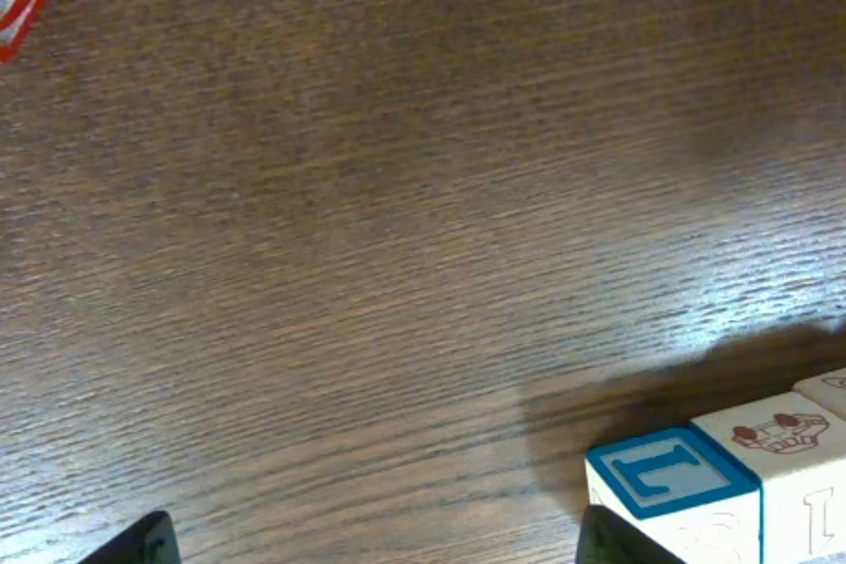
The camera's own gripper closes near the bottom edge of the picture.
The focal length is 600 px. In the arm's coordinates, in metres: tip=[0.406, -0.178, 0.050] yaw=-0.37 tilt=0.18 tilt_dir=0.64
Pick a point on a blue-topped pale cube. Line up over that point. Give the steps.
Blue-topped pale cube: pixel (667, 482)
Spot straight below the gripper: (357, 394)
Error right in the picture: about 0.074 m
Error up in the picture: about -0.017 m
Picture right, in the arm's axes = (cos(yaw), sin(yaw)) = (cos(-0.37), sin(-0.37)) = (0.932, -0.362)
Picture up, in the arm's axes = (-sin(yaw), cos(yaw)) = (0.362, 0.932)
Move = error right * picture right + error up * picture up = 0.074 * (0.932, -0.362) + (-0.017) * (0.362, 0.932) = (0.063, -0.043) m
New position = tip + move = (0.406, -0.178) + (0.063, -0.043) = (0.469, -0.221) m
Length of the move = sqrt(0.063^2 + (-0.043)^2) = 0.076 m
Lined up before the move (within 0.02 m)? 0.076 >= 0.02, so no
